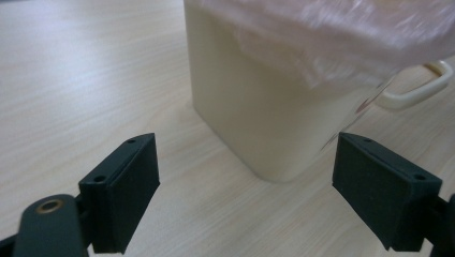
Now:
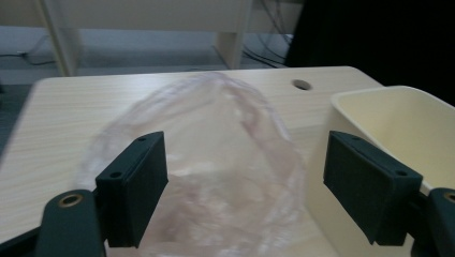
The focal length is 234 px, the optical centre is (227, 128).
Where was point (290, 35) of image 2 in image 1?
out of view
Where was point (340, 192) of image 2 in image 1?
on the gripper
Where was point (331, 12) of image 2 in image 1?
out of view
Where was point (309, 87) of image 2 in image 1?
out of view
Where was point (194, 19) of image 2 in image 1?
out of view
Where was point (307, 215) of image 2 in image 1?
[210, 133]
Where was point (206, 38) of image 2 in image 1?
out of view
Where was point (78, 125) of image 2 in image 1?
out of view
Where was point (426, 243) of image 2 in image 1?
on the gripper
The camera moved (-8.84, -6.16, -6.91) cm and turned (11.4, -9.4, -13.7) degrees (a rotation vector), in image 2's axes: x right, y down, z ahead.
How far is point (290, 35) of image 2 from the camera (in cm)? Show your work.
Same point in image 1: out of view, so can't triangulate
Depth ≈ 178.2 cm
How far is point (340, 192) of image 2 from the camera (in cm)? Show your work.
Same point in image 1: it moves with the camera, so can't triangulate
Depth ≈ 9.2 cm
